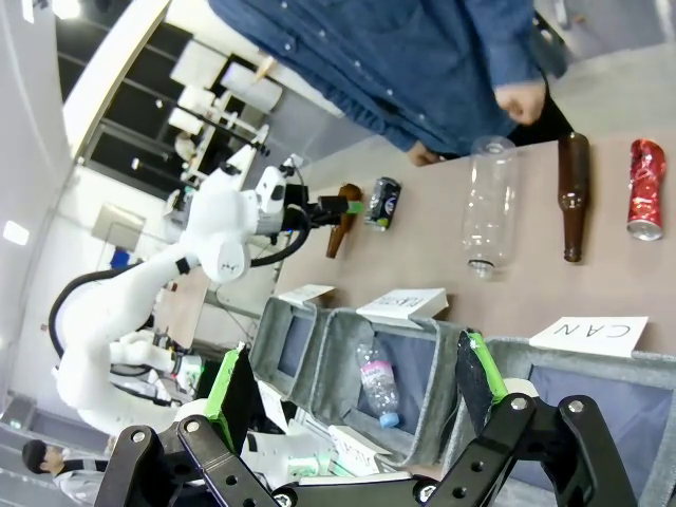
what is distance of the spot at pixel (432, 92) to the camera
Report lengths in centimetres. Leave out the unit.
63

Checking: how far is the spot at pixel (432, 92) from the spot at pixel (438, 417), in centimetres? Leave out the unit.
54

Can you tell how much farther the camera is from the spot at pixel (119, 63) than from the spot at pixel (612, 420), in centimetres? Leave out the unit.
393

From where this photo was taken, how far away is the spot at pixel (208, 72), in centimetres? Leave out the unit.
421

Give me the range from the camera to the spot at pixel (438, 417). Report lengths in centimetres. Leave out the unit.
50

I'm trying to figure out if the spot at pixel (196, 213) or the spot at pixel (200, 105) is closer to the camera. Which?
spot at pixel (196, 213)

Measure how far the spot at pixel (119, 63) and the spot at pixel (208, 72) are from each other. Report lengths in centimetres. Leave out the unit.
151

